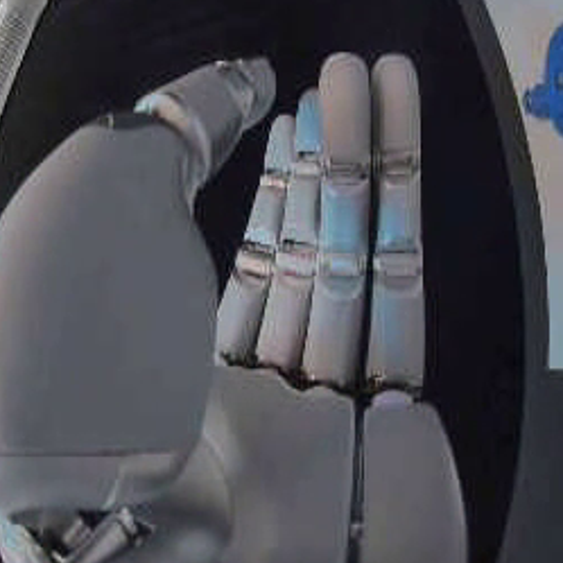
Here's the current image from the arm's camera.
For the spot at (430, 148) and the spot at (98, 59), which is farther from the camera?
The spot at (98, 59).
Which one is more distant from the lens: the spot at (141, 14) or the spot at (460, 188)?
The spot at (141, 14).
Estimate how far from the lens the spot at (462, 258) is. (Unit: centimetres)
55.6 cm.
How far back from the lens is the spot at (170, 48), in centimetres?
74.2 cm.
